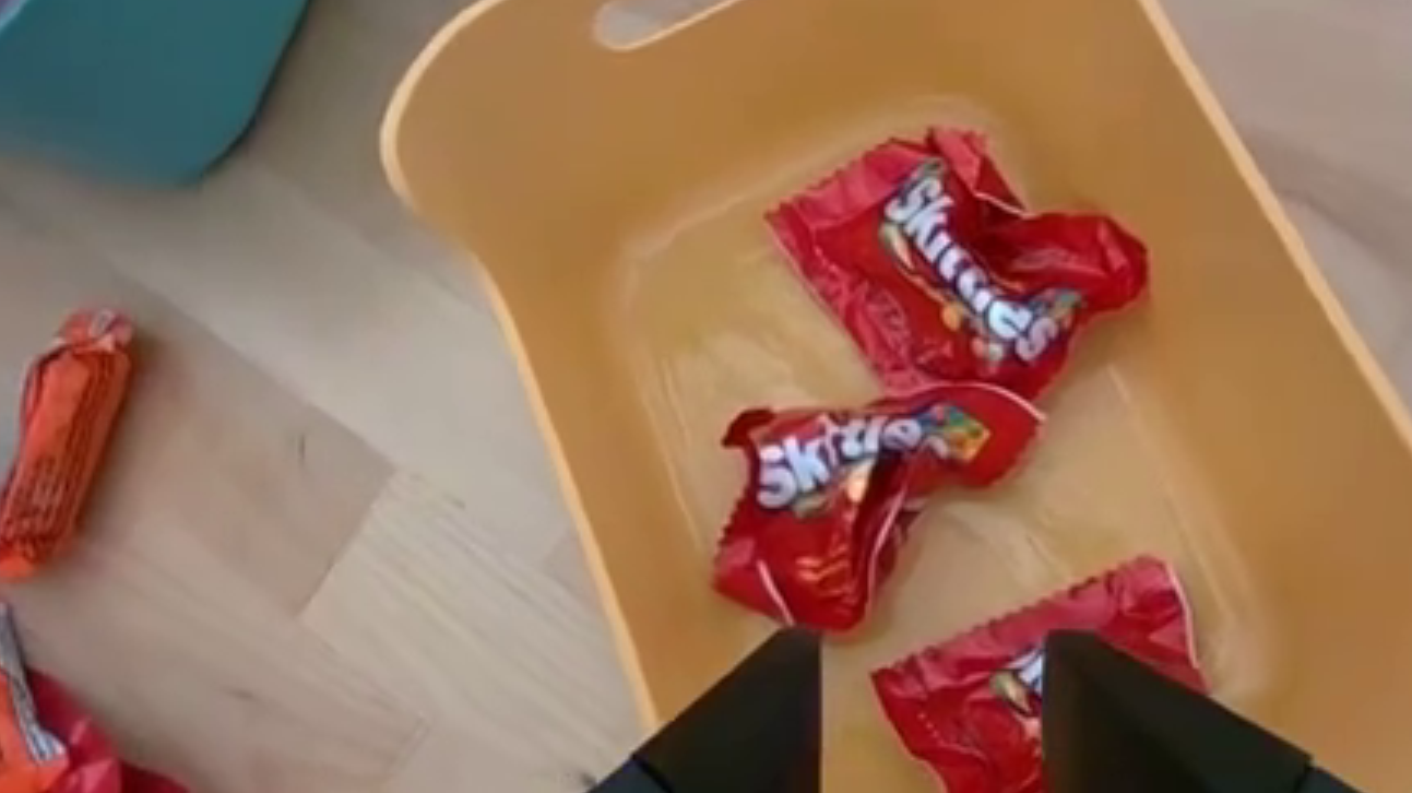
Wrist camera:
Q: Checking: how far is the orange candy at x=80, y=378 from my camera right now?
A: roughly 0.279 metres
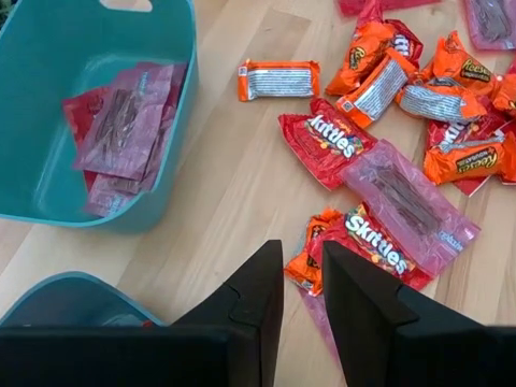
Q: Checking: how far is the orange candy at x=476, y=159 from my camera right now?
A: roughly 0.280 metres
